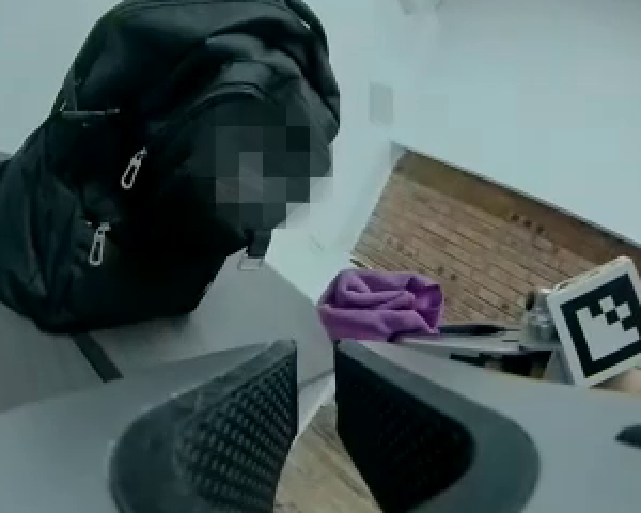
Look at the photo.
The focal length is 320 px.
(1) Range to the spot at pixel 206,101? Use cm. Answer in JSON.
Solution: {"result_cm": 25.4}
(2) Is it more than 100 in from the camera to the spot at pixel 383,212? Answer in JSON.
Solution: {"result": false}
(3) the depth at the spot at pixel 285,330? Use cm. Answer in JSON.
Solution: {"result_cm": 66.6}
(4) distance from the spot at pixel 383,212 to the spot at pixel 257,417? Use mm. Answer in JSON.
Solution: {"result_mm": 1814}
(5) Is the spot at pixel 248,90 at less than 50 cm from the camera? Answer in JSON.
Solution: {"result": true}
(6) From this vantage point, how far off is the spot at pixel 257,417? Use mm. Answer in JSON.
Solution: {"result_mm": 94}
